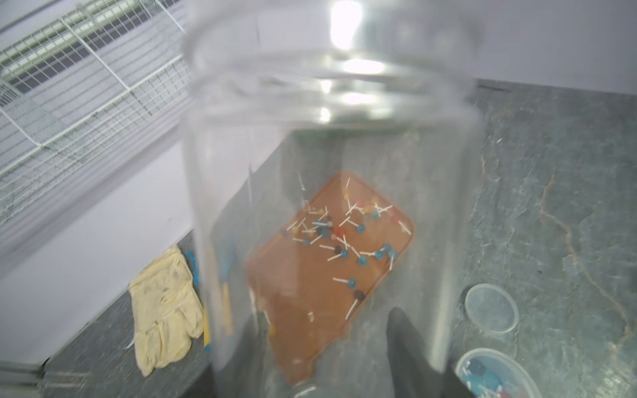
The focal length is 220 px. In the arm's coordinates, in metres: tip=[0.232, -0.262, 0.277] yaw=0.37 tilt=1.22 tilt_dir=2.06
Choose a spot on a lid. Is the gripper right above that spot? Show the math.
Lid: at (489, 304)
Going straight down, the gripper lands at: (384, 380)
Gap right in the picture ≈ 0.149 m
Gap up in the picture ≈ 0.070 m
Picture right, in the arm's axes = (cos(yaw), sin(yaw)) = (cos(0.37), sin(0.37)) = (0.932, 0.362)
Picture up, in the arm's axes = (-sin(yaw), cos(yaw)) = (-0.362, 0.932)
Move = gap right × picture right + gap up × picture up = 0.149 × (0.932, 0.362) + 0.070 × (-0.362, 0.932) = (0.114, 0.119) m
Goal = tip + move = (0.232, -0.262) + (0.114, 0.119) = (0.346, -0.143) m
Distance to move = √(0.114² + 0.119²) = 0.165 m
Lined up (within 0.02 m)? 0.165 ≥ 0.02, so no
